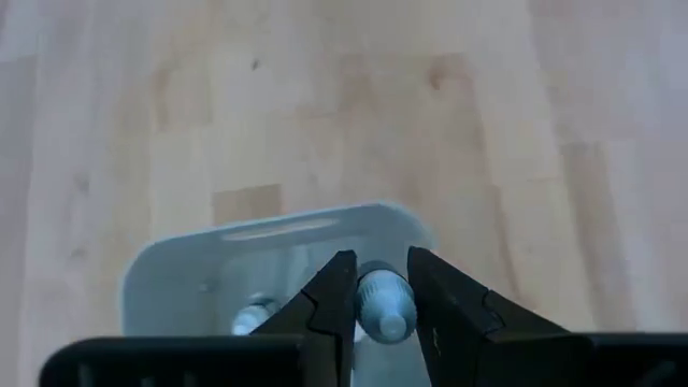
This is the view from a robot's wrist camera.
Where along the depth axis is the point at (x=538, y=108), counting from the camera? 0.230 m.
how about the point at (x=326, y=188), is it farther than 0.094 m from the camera Yes.
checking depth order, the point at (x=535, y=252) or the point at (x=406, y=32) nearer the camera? The point at (x=535, y=252).
